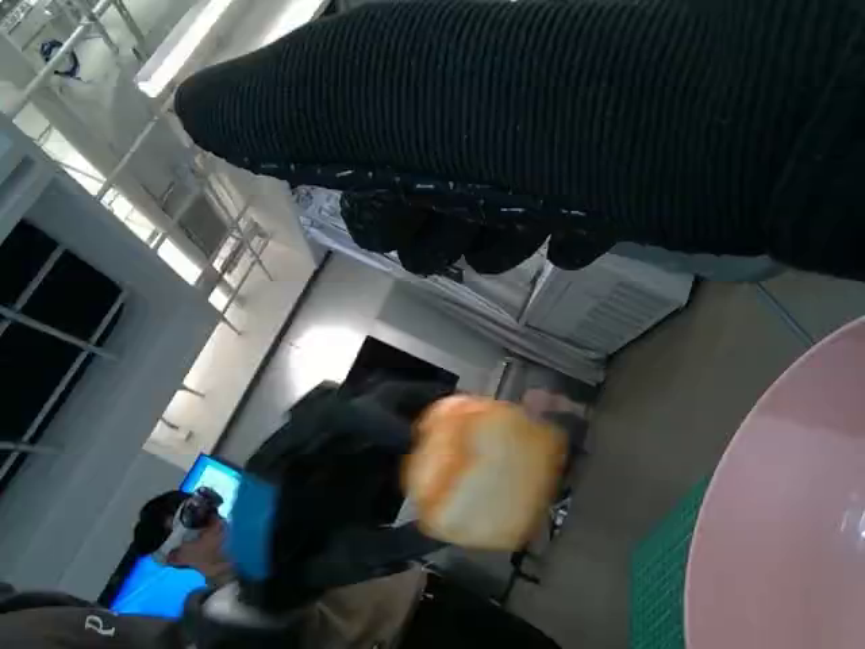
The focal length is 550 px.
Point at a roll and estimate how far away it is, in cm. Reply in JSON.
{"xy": [484, 467], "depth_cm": 17.3}
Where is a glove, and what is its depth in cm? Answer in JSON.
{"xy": [568, 123], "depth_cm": 7.7}
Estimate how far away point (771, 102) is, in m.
0.066
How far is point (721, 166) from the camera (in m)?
0.071
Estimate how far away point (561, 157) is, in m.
0.078
